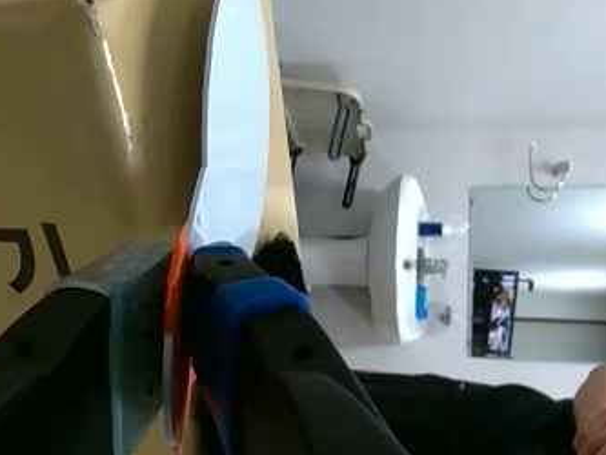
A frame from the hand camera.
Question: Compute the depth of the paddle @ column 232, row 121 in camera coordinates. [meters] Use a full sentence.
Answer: The paddle @ column 232, row 121 is at a depth of 0.148 m.

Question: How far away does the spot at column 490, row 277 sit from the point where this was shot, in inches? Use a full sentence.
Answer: In camera coordinates, the spot at column 490, row 277 has a depth of 104.7 in.

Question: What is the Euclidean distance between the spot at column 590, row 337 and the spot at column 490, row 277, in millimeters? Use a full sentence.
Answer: A straight line from the spot at column 590, row 337 to the spot at column 490, row 277 would be 406 mm long.

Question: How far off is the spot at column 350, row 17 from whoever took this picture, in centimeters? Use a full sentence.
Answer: The spot at column 350, row 17 lies at roughly 194.9 cm from the camera.

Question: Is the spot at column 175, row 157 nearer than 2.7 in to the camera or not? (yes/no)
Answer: No.

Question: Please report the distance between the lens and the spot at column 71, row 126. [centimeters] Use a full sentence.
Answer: The spot at column 71, row 126 has a depth from the camera of 11.7 cm.

